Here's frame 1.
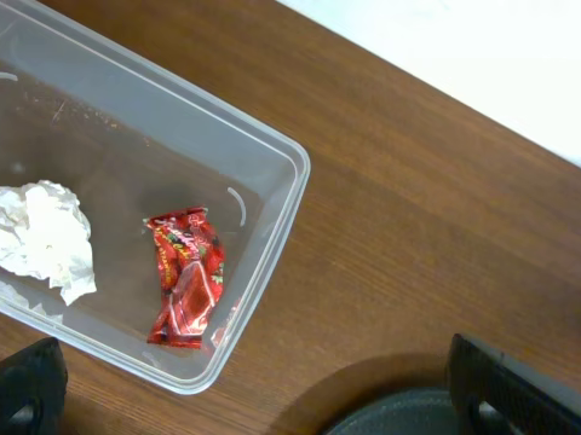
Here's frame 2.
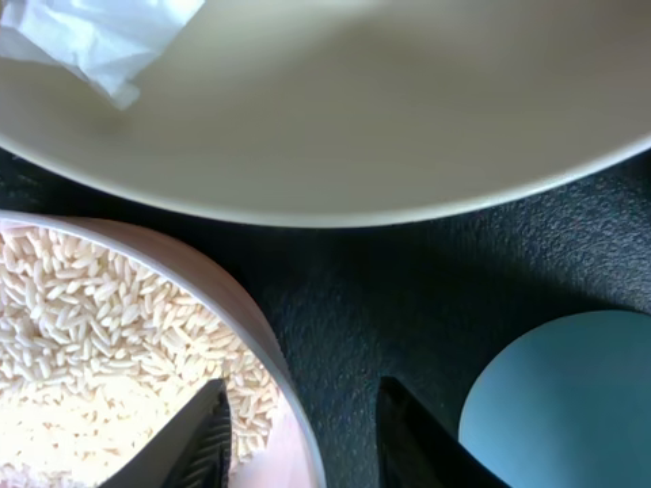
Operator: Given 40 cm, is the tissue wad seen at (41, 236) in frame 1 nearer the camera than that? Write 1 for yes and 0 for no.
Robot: 1
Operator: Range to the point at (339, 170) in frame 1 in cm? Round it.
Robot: 41 cm
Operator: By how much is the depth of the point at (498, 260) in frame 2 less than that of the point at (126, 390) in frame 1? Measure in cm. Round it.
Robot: 18 cm
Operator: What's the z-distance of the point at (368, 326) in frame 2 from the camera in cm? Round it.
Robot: 13 cm
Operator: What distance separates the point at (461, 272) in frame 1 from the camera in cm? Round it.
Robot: 42 cm
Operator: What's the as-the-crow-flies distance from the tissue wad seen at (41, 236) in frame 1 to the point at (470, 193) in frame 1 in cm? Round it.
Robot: 42 cm
